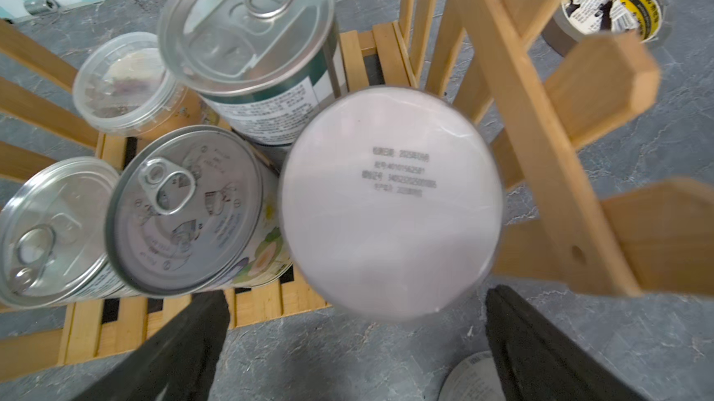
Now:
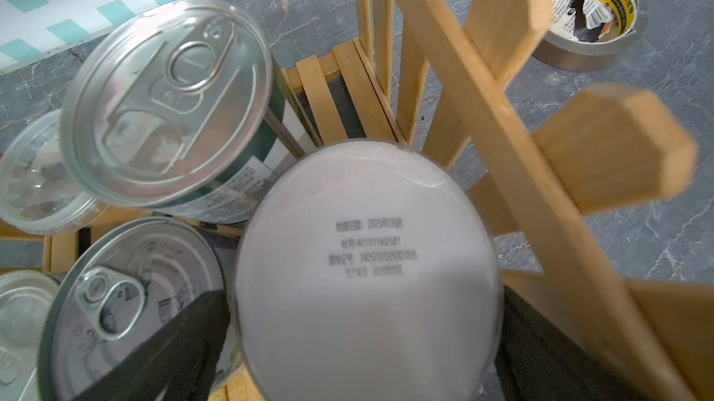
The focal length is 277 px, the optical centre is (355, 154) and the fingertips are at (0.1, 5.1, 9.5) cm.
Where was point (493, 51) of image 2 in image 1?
[521, 13]
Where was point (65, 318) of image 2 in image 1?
[128, 192]
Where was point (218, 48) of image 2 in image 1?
out of view
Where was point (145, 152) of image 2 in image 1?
[221, 58]
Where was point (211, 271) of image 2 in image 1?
[251, 176]
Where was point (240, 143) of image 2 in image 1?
[301, 61]
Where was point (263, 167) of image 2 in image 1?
[312, 93]
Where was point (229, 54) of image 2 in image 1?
out of view
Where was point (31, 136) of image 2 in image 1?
[105, 53]
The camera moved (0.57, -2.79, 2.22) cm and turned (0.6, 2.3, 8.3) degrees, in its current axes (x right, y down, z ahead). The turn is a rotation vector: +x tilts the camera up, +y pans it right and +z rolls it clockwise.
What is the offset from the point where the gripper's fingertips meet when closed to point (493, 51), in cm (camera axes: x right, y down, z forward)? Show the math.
In image 1: (521, 13)
Lens distortion: small, but non-square pixels can throw off triangulation
Depth by eye ≈ 8.1 cm
Right of the camera ≈ 4.0 cm
Down from the camera ≈ -2.8 cm
From the fingertips = (right, down, depth) - fingertips = (4.0, -2.8, 8.1) - (0.1, 5.1, 9.5) = (3.9, -7.9, -1.4) cm
Would the fingertips close on that exact spot? no
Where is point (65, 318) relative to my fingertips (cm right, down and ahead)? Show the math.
In image 1: (128, 192)
Lens distortion: small
With the camera's turn undone = (128, 192) rotated by (-0.6, -2.3, -8.3) degrees = (117, 231)
Shift in y = 231 - 318 = -87 px
Pixels from centre = 231 - 154 = 77 px
Depth = (focal length * move down - pixels from centre * move ahead) / shift = (277 * (-2.79) - 77 * 2.22) / (-87) = (-772.83 - 170.94) / (-87) = -943.77 / (-87) = 10.8 cm
Right of the camera ≈ -11.3 cm
Down from the camera ≈ 5.9 cm
From the fingertips = (right, down, depth) - fingertips = (-11.3, 5.9, 10.8) - (0.1, 5.1, 9.5) = (-11.4, 0.8, 1.3) cm
Would the fingertips close on that exact spot? no
